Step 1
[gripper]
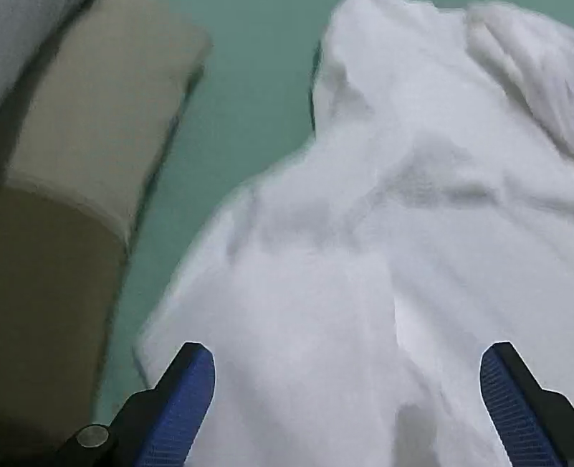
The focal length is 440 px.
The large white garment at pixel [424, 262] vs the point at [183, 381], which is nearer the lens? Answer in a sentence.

The closer one is the point at [183, 381].

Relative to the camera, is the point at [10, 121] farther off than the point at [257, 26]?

no

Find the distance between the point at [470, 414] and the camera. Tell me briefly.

About 14.6cm from the camera.

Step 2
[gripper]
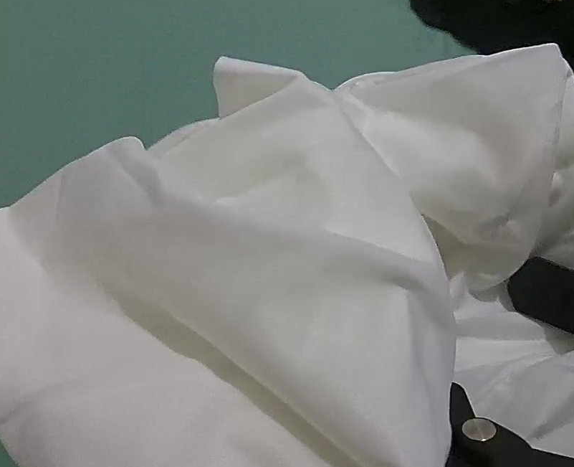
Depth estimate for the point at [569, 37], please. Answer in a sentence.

Its depth is about 43.4cm.

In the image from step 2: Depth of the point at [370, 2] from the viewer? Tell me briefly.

Somewhere near 52.4cm.

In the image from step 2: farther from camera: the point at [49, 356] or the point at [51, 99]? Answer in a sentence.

I'd go with the point at [51, 99].

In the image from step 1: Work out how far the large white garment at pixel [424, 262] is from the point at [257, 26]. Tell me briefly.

Straight line: 18.3cm.

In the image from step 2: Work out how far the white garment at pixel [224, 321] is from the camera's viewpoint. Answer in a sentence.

I'd estimate 7.5cm.

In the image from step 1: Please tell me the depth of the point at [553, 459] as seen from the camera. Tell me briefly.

Looks like 6.1cm.

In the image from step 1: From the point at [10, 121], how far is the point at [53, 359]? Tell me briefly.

Roughly 7.0cm.

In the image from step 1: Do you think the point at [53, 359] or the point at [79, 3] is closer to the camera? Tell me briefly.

The point at [53, 359], I think.

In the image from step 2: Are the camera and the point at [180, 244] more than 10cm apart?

no

